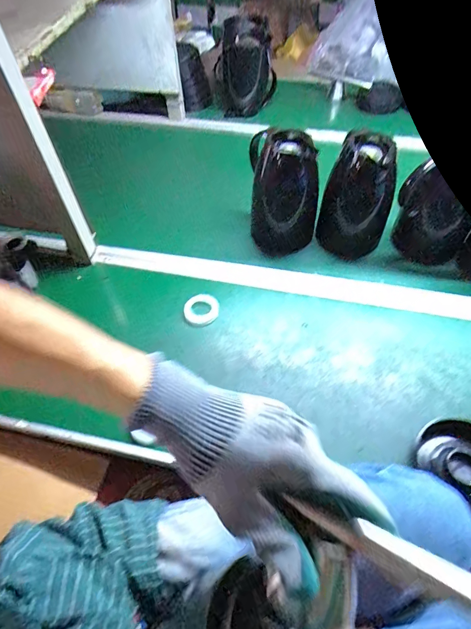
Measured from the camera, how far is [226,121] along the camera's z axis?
3.628 ft

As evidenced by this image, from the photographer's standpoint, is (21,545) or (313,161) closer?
(21,545)

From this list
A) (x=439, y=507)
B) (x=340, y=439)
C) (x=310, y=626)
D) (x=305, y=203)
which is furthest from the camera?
(x=305, y=203)

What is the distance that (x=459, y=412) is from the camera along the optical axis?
0.539 m

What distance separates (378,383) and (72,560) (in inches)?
17.61

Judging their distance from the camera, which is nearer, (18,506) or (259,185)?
(18,506)

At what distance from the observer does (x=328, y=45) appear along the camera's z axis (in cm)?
164.8

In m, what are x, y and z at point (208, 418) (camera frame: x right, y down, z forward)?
(-0.018, 0.067, 0.240)

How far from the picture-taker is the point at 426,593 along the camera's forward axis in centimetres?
32.3

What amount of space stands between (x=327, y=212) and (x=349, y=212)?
1.70 inches

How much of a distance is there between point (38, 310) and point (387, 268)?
677mm

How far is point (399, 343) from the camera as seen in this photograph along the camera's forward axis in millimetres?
614

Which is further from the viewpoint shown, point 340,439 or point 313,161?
point 313,161

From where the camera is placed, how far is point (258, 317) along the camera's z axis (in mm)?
653

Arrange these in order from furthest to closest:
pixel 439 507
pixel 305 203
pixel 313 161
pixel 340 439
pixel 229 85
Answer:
1. pixel 229 85
2. pixel 305 203
3. pixel 313 161
4. pixel 340 439
5. pixel 439 507

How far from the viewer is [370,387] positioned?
0.567m

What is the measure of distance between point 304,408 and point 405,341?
0.210 m

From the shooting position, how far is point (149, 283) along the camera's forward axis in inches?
27.41

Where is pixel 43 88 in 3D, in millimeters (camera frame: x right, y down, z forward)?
(-279, -328, 543)

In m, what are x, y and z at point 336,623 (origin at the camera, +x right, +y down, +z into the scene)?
(0.063, 0.193, 0.234)

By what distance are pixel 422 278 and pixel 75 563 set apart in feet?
2.368

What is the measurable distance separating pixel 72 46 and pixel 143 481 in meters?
0.934

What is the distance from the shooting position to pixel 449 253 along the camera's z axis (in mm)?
707
